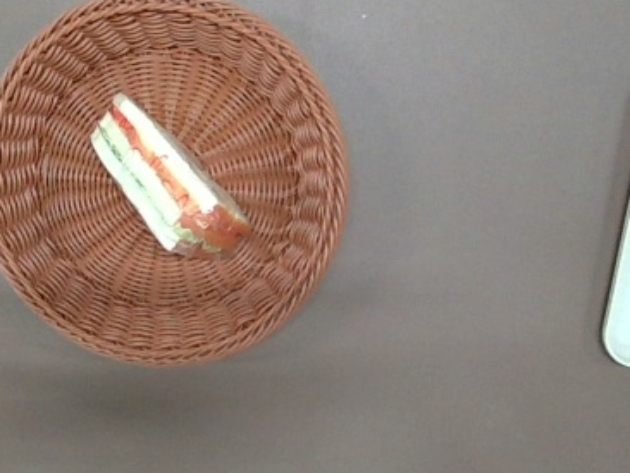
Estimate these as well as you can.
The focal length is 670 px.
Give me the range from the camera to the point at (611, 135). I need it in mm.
609 millimetres.

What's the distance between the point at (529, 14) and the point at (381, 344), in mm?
303 millimetres.

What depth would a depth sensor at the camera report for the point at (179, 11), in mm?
501 millimetres.

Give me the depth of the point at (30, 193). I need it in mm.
546 millimetres.

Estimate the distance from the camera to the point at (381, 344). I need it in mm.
616 millimetres.

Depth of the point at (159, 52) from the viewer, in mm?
546 millimetres.

